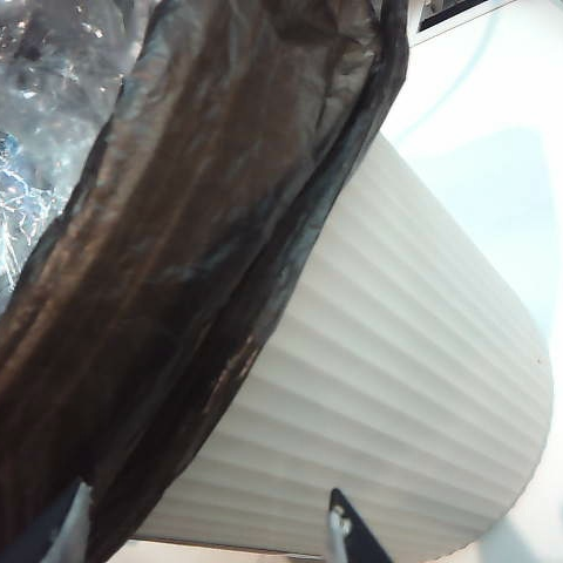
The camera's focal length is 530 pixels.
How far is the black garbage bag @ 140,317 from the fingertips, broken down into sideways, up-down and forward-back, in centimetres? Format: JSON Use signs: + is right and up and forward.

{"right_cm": -1.5, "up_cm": 1.9, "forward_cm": 2.6}

